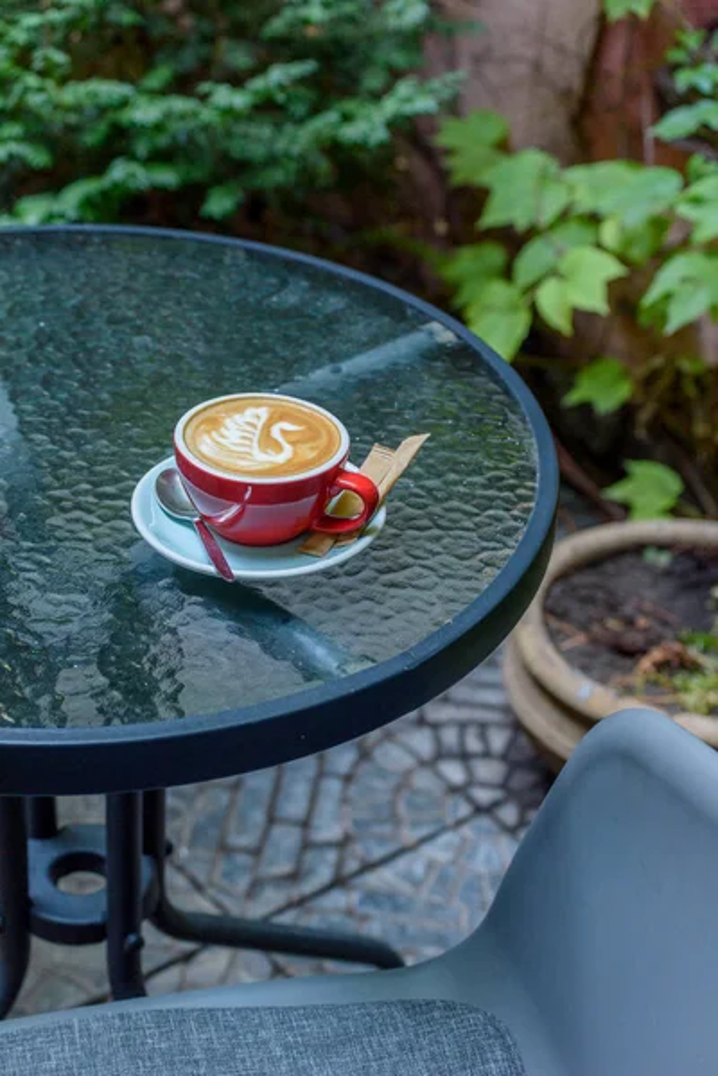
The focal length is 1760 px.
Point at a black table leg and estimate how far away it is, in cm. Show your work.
Pixel: (245, 926)
Opposite edges: (146, 854), (397, 967)
Size in pixels = √((397 - 146)² + (967 - 854)²) = 275 px
True size ≈ 22.1 cm
Distance from the camera = focal length × true size / size in pixels = 1760 × 22.1 / 275 = 141.4 cm
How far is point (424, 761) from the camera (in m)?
1.807
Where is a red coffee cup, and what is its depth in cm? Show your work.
Pixel: (262, 488)
Opposite edges: (175, 440), (376, 508)
Size in pixels = √((376 - 175)² + (508 - 440)²) = 212 px
True size ≈ 11.9 cm
Distance from the camera = focal length × true size / size in pixels = 1760 × 11.9 / 212 = 98.8 cm
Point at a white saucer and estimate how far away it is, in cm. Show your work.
Pixel: (236, 555)
Opposite edges: (133, 520), (358, 555)
Size in pixels = √((358 - 133)² + (555 - 520)²) = 228 px
True size ≈ 13.0 cm
Distance from the camera = focal length × true size / size in pixels = 1760 × 13.0 / 228 = 100.4 cm
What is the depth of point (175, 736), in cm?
89.7
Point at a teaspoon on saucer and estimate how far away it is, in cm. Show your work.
Pixel: (189, 511)
Opposite edges: (160, 472), (234, 580)
Size in pixels = √((234 - 160)² + (580 - 472)²) = 131 px
True size ≈ 7.7 cm
Distance from the camera = focal length × true size / size in pixels = 1760 × 7.7 / 131 = 103.5 cm
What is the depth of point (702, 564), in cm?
189.9
